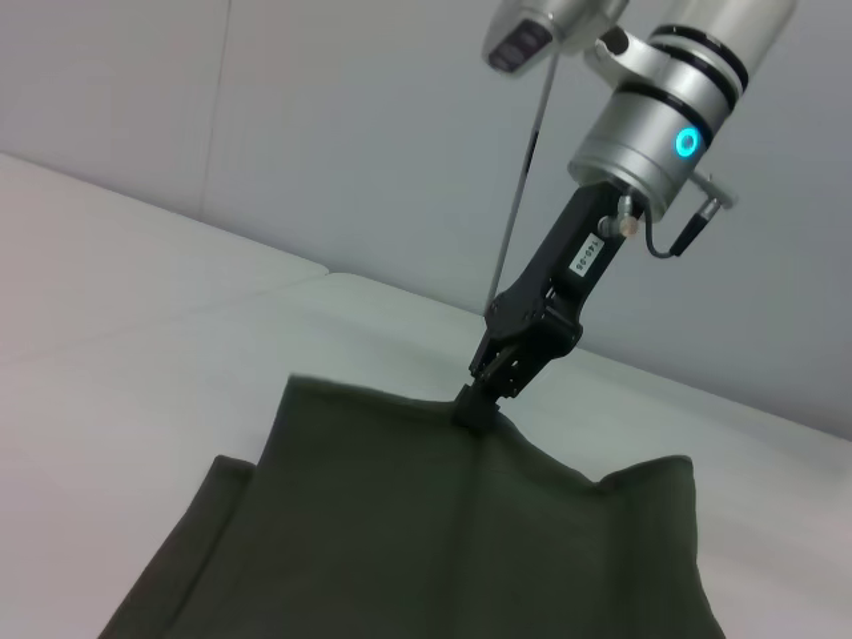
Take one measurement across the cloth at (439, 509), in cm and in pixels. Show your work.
Real size ≈ 28.5 cm
Edges: (189, 509), (694, 509)
Size in the image = 694 - 189 = 505 px
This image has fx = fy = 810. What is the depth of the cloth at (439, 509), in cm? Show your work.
Depth = focal length × real size / size in the image = 810 × 28.5 / 505 = 45.7 cm
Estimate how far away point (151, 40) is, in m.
0.87
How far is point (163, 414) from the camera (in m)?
0.48
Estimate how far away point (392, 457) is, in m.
0.48
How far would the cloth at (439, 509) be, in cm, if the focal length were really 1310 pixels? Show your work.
Depth = focal length × real size / size in the image = 1310 × 28.5 / 505 = 73.9 cm
